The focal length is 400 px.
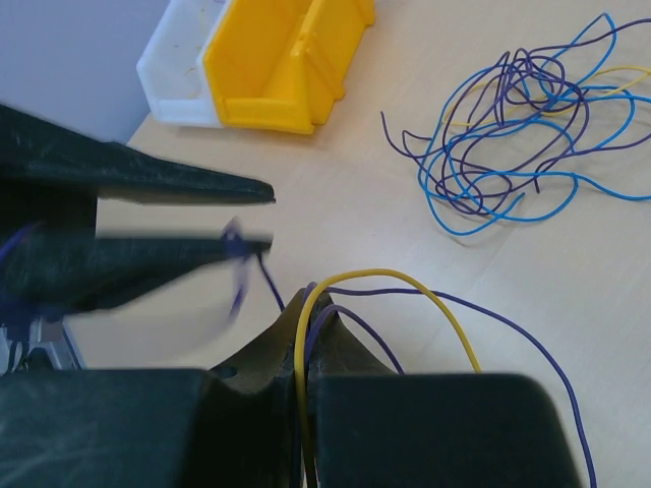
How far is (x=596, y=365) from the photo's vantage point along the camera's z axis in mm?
219

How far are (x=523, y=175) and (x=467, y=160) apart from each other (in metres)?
0.057

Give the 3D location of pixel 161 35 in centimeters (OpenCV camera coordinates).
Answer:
(-19.0, -24.1, 45.3)

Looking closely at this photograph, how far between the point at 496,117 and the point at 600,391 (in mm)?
194

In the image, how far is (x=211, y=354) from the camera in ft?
1.151

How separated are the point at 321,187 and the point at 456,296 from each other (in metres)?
0.153

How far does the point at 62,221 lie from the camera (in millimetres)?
143

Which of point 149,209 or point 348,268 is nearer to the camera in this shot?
point 348,268

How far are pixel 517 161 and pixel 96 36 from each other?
0.540 meters

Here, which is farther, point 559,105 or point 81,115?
point 81,115

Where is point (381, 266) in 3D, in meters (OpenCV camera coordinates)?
(0.041, 0.015, 0.302)

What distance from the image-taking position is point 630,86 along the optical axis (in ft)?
0.854

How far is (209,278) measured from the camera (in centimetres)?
38.5

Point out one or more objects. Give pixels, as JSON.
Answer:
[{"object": "yellow strand", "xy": [382, 272]}]

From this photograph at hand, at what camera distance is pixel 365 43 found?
1.292ft

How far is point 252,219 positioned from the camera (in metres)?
0.385

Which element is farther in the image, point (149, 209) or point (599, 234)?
point (149, 209)

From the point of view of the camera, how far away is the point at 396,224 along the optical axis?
1.013 feet
